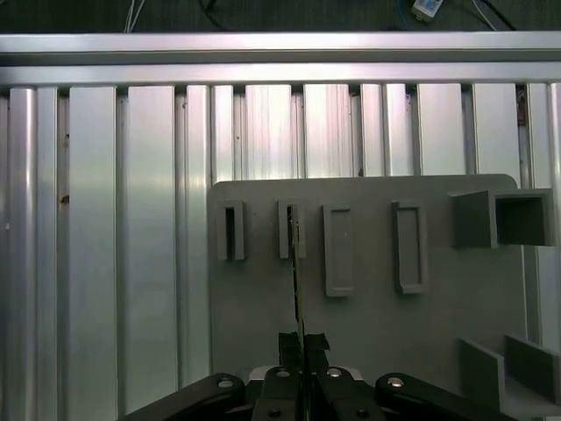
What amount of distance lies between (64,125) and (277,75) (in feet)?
0.501

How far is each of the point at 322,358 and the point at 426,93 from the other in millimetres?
196

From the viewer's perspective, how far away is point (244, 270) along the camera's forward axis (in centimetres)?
22.6

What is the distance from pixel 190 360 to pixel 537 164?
0.275 m

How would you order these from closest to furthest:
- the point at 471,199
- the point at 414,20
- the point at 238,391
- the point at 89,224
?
the point at 238,391 < the point at 471,199 < the point at 89,224 < the point at 414,20

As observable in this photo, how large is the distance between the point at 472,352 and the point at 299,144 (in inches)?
6.76

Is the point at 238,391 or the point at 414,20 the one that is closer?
the point at 238,391

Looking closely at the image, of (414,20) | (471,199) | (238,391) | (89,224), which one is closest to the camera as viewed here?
(238,391)

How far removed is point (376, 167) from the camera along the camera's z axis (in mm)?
238

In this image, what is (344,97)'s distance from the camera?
0.240m

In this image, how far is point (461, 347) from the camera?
0.223m

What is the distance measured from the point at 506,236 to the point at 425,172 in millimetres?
66

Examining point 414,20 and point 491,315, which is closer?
point 491,315

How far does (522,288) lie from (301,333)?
173 mm

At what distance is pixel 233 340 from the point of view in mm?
224

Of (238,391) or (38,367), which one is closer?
(238,391)

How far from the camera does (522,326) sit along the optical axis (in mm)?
228

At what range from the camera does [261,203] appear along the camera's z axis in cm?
22.6

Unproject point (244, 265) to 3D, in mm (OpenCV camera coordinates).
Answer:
(-23, 32, 226)

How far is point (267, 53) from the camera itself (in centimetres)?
23.9

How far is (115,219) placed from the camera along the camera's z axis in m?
0.233

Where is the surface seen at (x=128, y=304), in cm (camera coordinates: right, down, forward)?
(-10.0, 5.9, 23.0)

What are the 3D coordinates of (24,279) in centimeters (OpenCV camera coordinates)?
(-17.0, 4.3, 22.9)
